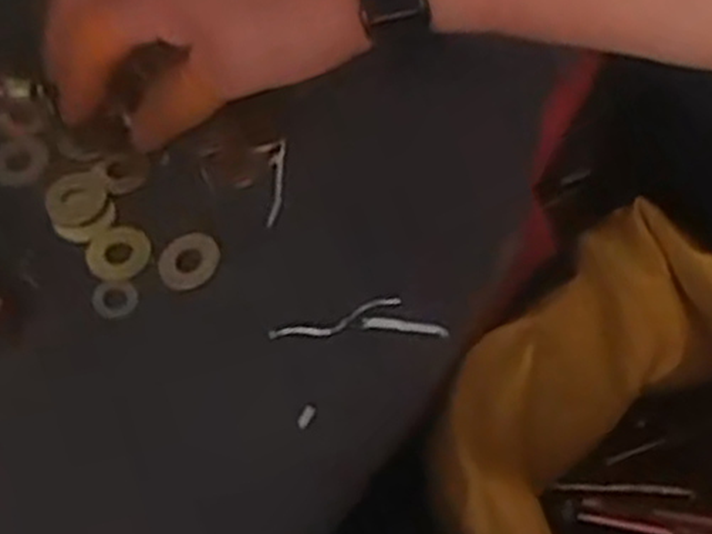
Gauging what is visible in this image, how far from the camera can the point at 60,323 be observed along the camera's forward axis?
1.317 ft

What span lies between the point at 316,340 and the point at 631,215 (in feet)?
0.78

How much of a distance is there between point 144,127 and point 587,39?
185 mm

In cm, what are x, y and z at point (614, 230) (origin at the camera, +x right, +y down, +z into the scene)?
(14.0, -2.0, 55.6)

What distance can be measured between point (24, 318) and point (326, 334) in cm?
11.1

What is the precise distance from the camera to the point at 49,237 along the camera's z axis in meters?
0.42

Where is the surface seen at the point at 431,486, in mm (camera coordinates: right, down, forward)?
(33, 95, 455)

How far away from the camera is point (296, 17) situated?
427mm

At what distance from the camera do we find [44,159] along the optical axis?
43.9 centimetres

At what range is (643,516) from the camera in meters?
0.59

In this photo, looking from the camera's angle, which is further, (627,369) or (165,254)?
(627,369)

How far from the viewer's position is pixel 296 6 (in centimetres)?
42.1

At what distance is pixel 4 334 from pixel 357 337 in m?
0.13

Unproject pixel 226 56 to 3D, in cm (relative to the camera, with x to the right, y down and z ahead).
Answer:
(-5.2, -8.6, 43.3)

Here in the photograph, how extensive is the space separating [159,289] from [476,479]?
0.533 ft

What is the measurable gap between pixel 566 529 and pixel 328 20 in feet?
1.07

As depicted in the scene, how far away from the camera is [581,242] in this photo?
1.815ft

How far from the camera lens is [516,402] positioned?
0.53 m

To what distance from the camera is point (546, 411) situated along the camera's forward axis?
53.5 cm
